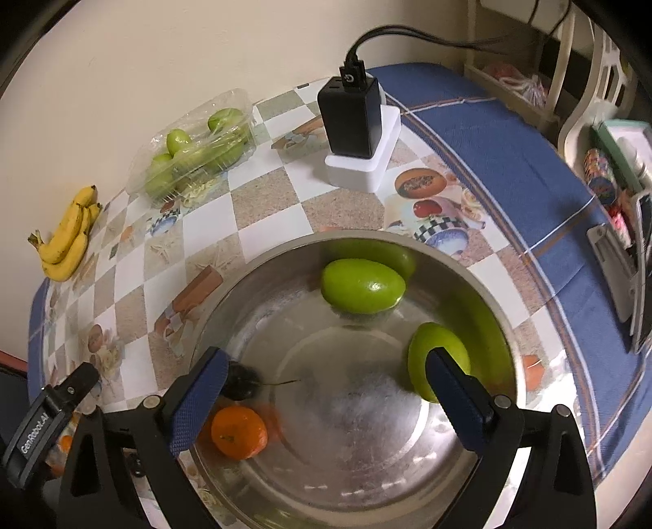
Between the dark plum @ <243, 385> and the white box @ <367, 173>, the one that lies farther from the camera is the white box.
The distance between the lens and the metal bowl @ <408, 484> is 0.13 m.
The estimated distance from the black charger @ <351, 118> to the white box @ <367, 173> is 0.05 m.
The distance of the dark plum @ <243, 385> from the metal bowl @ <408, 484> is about 0.14 m.
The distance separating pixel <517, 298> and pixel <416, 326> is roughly 0.09 m.
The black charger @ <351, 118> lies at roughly 0.16 m from the camera.
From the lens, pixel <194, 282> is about 0.22 m away.
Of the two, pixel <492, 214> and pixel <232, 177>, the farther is pixel <232, 177>.
